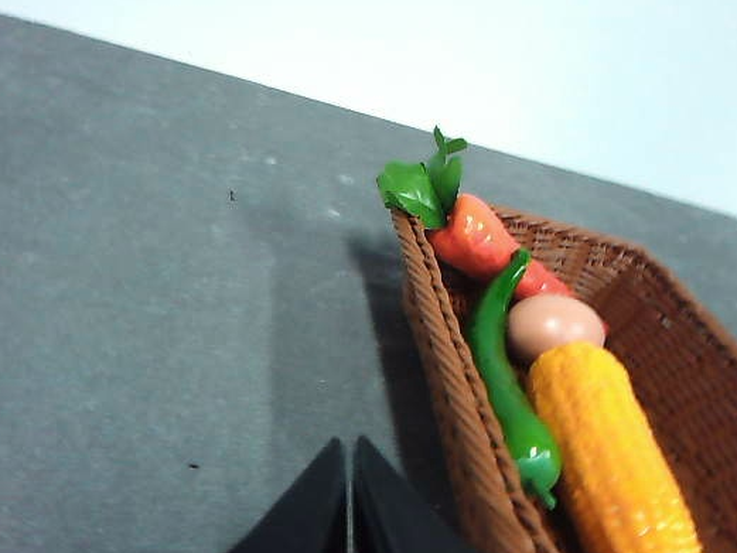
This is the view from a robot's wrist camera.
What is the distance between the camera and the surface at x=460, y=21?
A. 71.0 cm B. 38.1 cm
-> A.
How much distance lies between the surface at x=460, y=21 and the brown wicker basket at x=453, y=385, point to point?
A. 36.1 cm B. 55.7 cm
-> B.
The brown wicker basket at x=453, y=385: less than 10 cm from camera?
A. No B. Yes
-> A.
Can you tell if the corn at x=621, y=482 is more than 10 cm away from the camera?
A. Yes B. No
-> A.
